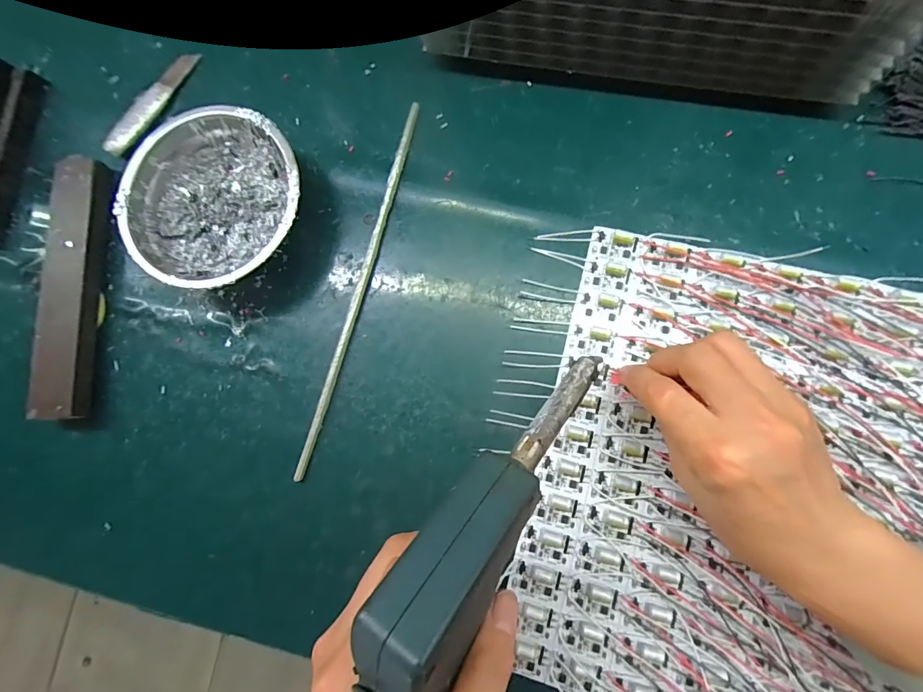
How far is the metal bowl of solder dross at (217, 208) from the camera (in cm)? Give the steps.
Edge pixels: (114, 199), (300, 199)
Physical size ~ 13.1 cm
Size in the image = 300 - 114 = 186 px
Focal length ~ 420 px
Depth = focal length * physical size / size in the image = 420 * 13.1 / 186 = 29.6 cm
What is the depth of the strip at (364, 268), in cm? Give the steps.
Edge pixels: (419, 103), (297, 483)
Physical size ~ 28.1 cm
Size in the image = sqrt((419 - 297)**2 + (483 - 103)**2) = 399 px
Depth = focal length * physical size / size in the image = 420 * 28.1 / 399 = 29.6 cm
